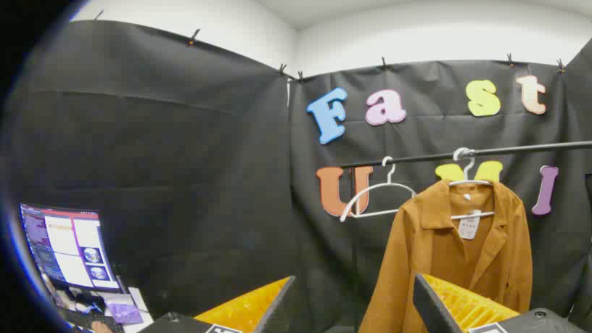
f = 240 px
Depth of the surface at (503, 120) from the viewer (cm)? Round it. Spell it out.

seventy-five centimetres

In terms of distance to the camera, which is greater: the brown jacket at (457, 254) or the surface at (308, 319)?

the surface at (308, 319)

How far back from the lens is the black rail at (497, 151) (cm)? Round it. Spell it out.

thirty-six centimetres

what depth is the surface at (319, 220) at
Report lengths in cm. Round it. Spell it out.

one hundred twenty-six centimetres

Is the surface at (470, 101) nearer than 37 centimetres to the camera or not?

no

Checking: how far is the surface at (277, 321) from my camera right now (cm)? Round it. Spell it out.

ten centimetres

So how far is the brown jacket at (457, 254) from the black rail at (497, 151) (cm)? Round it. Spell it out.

twenty-nine centimetres

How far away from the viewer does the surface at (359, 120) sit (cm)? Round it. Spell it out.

one hundred eighteen centimetres

